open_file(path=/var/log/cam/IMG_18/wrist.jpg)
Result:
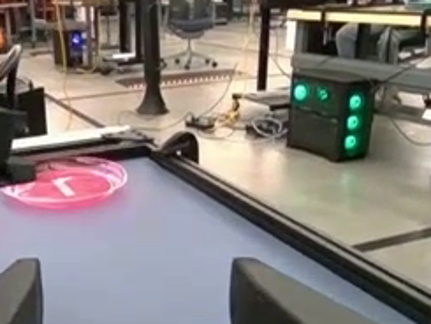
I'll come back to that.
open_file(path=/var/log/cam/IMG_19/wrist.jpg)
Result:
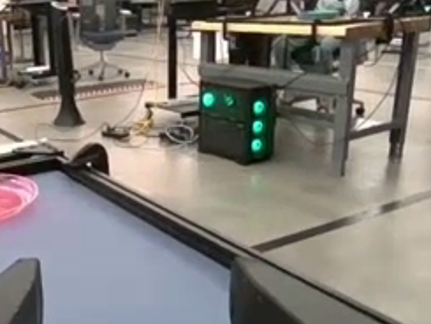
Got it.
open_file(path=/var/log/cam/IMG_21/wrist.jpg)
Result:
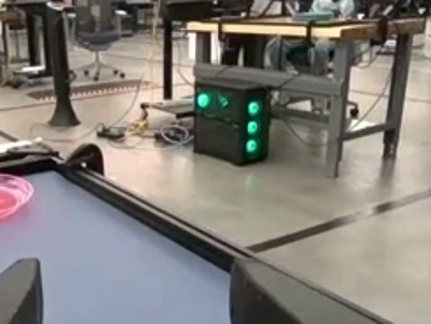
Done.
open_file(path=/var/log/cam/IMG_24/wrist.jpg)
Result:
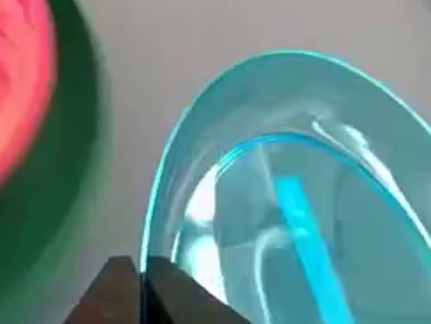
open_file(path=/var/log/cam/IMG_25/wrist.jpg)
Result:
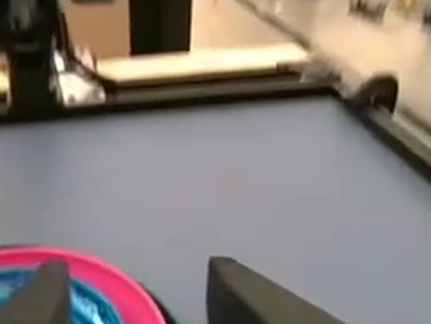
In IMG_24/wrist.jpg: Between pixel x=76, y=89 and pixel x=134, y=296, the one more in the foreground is pixel x=134, y=296.
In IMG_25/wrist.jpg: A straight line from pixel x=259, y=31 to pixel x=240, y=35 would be 148 millimetres long.
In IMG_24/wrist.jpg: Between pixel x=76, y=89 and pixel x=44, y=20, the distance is 39 millimetres.
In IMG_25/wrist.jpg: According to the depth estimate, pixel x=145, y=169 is 586 millimetres from the camera.
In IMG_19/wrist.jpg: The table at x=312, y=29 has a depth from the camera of 3025 millimetres.
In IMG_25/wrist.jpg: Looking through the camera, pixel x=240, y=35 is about 3424 millimetres away.
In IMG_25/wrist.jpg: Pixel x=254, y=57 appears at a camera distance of 847 millimetres.
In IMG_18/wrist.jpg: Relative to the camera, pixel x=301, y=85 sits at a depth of 3735 millimetres.
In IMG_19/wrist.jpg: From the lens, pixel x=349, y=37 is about 2989 millimetres away.
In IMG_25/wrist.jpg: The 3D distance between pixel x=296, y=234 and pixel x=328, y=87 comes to 299 millimetres.
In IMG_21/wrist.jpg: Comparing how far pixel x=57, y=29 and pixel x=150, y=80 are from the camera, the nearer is pixel x=57, y=29.
